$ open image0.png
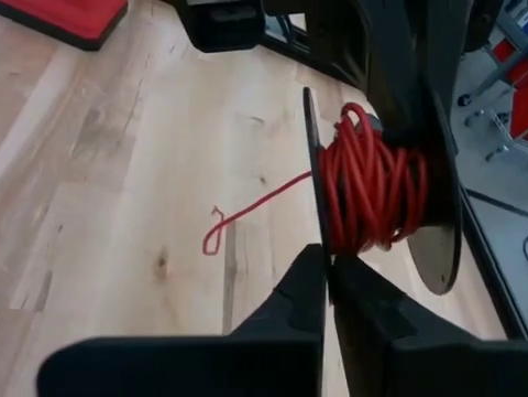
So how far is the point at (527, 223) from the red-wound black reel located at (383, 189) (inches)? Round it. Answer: About 112 in.
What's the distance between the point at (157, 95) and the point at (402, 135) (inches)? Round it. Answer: About 13 in.
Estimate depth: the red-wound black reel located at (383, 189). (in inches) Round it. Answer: About 4 in.
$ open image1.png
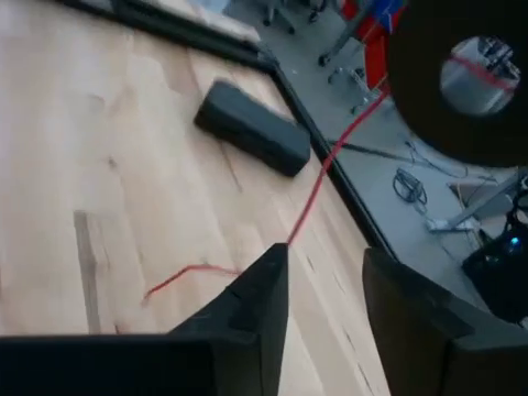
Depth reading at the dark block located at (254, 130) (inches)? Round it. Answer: About 18 in.
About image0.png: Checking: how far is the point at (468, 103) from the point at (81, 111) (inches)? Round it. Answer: About 133 in.
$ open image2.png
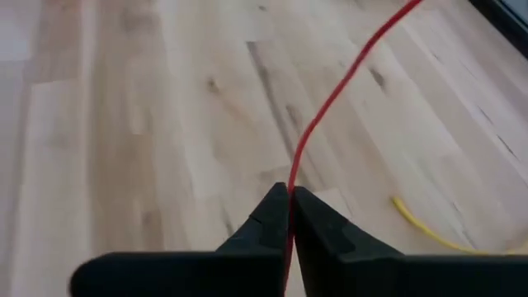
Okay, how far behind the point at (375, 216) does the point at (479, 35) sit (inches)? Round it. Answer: About 5 in.
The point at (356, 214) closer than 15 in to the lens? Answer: Yep.
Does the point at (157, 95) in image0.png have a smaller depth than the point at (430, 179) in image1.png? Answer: Yep.
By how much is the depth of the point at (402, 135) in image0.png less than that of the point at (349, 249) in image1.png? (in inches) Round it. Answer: 15 in.
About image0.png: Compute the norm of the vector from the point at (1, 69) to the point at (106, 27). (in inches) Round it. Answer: About 4 in.
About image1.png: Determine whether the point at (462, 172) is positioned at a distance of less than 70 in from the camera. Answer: Nope.
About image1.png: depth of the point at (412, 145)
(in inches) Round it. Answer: About 127 in.
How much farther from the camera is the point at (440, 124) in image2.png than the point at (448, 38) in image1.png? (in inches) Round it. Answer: 7 in.
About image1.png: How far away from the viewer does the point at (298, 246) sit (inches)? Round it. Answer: About 16 in.
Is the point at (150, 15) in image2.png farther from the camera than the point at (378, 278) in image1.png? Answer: Yep.
